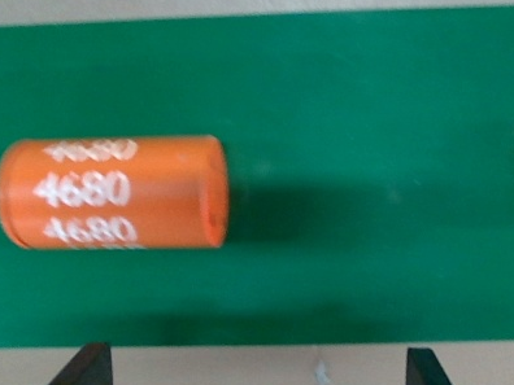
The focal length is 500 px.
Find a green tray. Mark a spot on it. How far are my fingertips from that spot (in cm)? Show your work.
Where the fingertips would meet: at (263, 359), depth ≈ 16.4 cm
Green tray: at (380, 132), depth ≈ 21.6 cm
Forward = object depth − fingertip depth = 21.6 − 16.4 = 5.2 cm
Right of the fingertips ≈ 4.7 cm
Down from the fingertips ≈ -7.9 cm
Straight-line distance = √(forward² + right² + down²) = √(5.2² + 4.7² + (-7.9)²) = 10.6 cm
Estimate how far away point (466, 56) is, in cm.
21.1
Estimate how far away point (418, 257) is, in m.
0.22
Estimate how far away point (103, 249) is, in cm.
22.7
